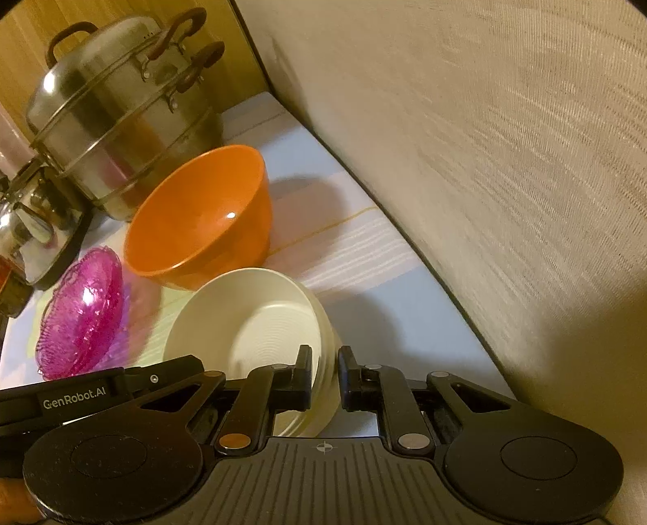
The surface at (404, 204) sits twenty-three centimetres from the camera.
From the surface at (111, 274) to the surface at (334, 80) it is thirty centimetres.
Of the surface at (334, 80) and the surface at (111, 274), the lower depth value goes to the surface at (334, 80).
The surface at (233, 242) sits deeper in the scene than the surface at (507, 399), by fifteen centimetres.
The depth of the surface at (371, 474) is four centimetres.
